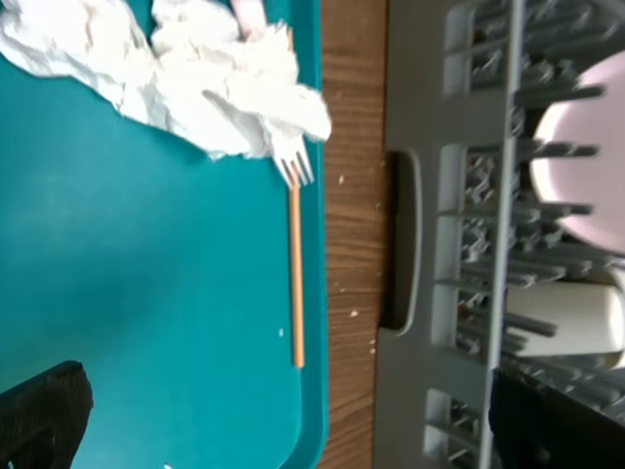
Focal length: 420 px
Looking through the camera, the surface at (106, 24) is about 0.199 m away.
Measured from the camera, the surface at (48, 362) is 0.218 m away.
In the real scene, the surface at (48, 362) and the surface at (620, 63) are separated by 0.503 m, point to point.
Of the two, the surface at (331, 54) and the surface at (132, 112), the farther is the surface at (331, 54).
